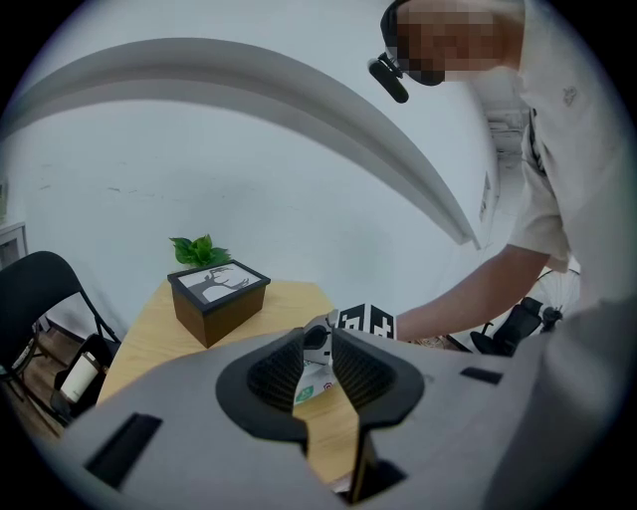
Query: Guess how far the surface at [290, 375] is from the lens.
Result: Looks like 87 millimetres.
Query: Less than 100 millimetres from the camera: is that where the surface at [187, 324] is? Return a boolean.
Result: False
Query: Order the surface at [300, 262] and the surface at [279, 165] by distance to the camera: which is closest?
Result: It's the surface at [279, 165].
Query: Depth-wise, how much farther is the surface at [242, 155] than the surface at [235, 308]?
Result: The surface at [242, 155] sits 124 millimetres further back.
